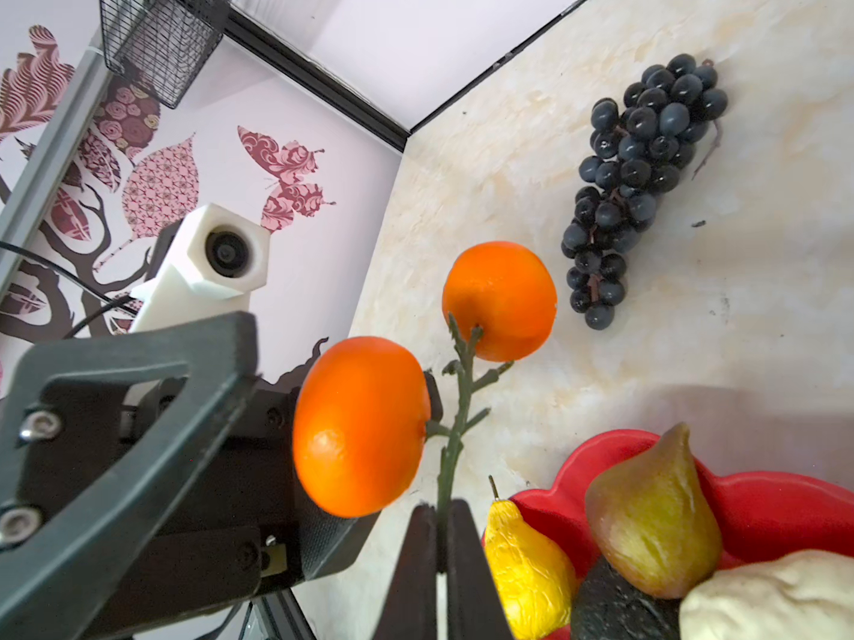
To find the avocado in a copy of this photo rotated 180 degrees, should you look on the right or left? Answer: left
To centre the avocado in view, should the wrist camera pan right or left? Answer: right
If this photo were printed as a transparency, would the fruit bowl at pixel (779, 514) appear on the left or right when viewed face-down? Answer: left
